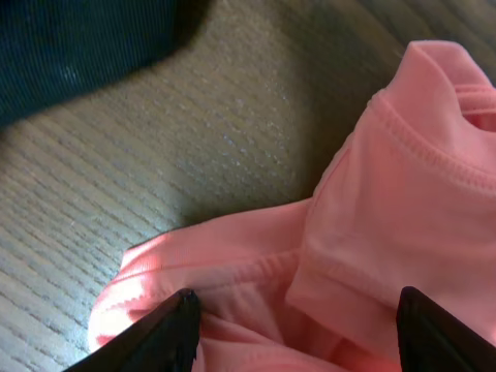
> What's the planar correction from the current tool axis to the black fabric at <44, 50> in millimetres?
58 to the left, 67 up
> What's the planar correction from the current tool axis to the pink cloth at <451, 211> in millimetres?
47 to the right, 23 up
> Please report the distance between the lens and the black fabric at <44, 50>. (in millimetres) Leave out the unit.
80
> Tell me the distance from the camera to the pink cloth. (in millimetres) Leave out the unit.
97
